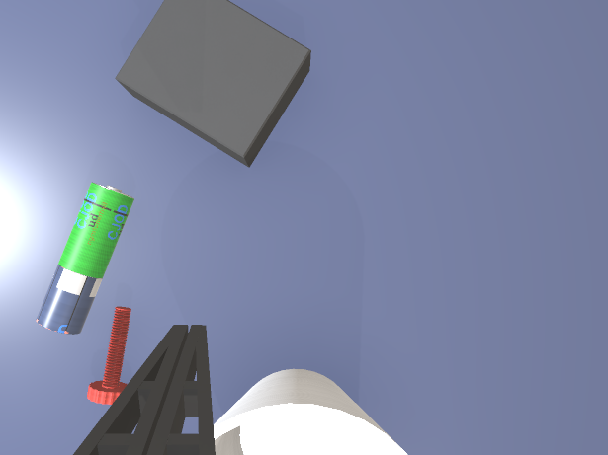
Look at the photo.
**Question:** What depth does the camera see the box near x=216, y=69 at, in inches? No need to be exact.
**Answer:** It's about 9 inches away.

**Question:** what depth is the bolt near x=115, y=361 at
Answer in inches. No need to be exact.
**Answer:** 9 inches.

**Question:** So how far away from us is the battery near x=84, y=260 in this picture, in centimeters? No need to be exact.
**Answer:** The camera is 23 centimeters from the battery near x=84, y=260.

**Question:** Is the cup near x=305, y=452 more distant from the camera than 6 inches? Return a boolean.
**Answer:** true

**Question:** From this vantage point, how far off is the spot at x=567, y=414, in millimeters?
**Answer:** About 248 millimeters.

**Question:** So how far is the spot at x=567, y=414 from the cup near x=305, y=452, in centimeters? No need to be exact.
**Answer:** ~13 centimeters

